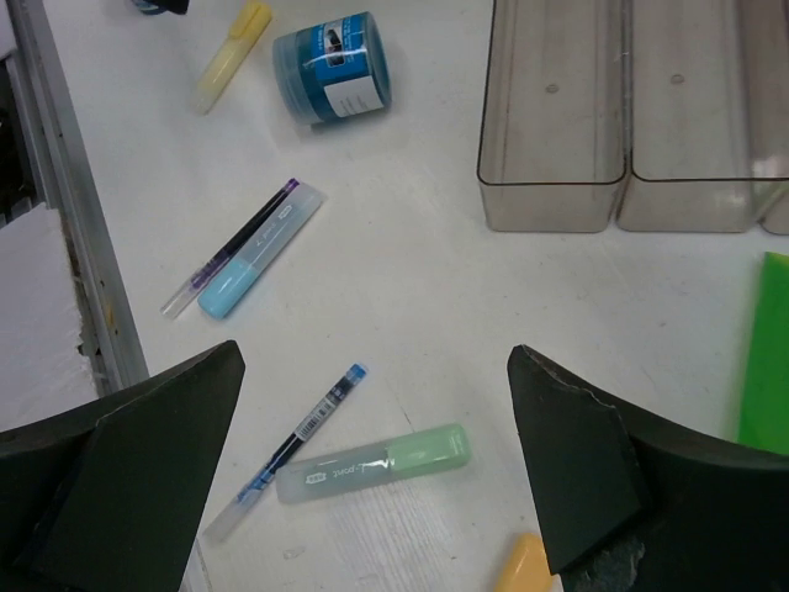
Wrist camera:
To stop the green highlighter located at <370, 465> from being pushed sideways into the orange highlighter located at <524, 567>, which side of the green highlighter located at <370, 465> should a stopper go on, right or left, as the camera sees it?
Answer:
Right.
If this image were projected onto a see-through screen, is the orange highlighter located at <524, 567> on the right or left for viewers on the projector's side?
Answer:
Right.
